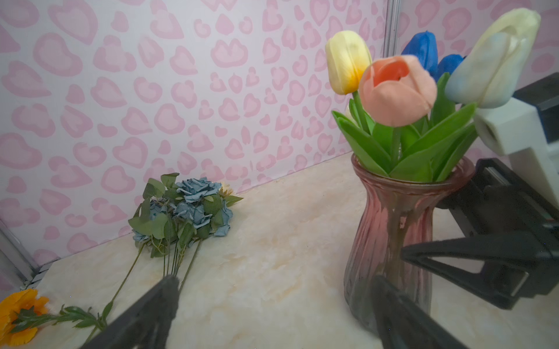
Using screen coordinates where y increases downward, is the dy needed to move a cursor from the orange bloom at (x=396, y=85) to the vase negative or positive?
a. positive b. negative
a
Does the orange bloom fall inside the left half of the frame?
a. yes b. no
b
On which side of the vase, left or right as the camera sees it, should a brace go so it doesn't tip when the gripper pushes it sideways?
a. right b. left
a
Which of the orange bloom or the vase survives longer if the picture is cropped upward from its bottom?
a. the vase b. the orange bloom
b
